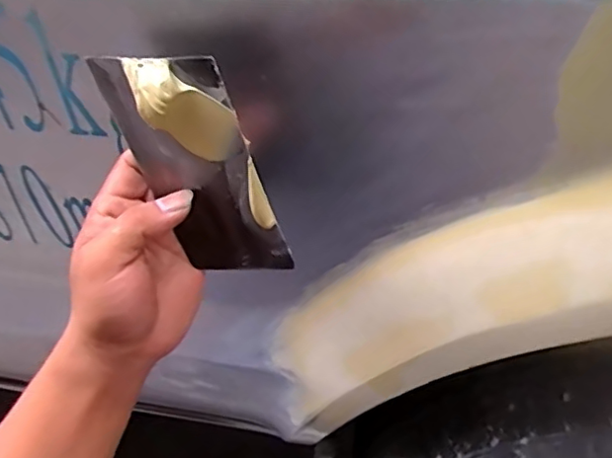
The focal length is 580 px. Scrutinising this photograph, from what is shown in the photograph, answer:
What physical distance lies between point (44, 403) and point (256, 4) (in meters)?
0.247

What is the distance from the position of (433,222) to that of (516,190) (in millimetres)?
52

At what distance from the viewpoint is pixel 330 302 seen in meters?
0.426

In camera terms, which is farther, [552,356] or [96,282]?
[552,356]

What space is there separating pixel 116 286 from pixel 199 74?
0.382 feet

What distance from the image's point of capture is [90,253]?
0.308 meters

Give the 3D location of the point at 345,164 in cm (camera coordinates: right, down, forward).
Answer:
(2.4, -3.9, 34.8)

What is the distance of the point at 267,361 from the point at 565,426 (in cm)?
23.2

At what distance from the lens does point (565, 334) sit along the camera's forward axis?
1.114 ft

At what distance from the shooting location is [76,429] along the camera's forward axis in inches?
13.02

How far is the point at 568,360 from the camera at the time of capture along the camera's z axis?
0.427m

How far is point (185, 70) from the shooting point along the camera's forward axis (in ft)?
0.928

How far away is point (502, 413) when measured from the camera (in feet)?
1.470

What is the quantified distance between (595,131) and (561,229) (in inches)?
2.24

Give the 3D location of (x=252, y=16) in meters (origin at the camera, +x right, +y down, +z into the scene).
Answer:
(-0.027, -0.108, 0.297)

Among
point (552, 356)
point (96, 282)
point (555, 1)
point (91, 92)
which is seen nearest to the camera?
point (555, 1)

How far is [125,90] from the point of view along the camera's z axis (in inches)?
12.04

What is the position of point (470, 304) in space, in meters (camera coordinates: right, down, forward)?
(0.101, 0.047, 0.359)

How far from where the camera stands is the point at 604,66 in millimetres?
271

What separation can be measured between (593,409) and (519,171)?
211mm

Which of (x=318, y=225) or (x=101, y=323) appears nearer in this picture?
(x=101, y=323)

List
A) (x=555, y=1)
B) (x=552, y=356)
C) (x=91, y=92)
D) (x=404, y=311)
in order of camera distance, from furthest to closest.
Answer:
(x=552, y=356)
(x=404, y=311)
(x=91, y=92)
(x=555, y=1)

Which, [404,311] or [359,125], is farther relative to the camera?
[404,311]
